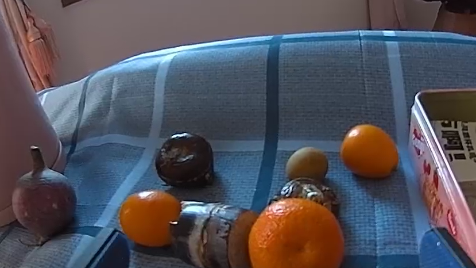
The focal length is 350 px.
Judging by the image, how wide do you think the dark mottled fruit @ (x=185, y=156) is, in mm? About 43 millimeters.
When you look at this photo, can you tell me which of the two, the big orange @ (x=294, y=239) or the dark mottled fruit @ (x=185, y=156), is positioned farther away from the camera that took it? Probably the dark mottled fruit.
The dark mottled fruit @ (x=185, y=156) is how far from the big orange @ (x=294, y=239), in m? About 0.120 meters apart.
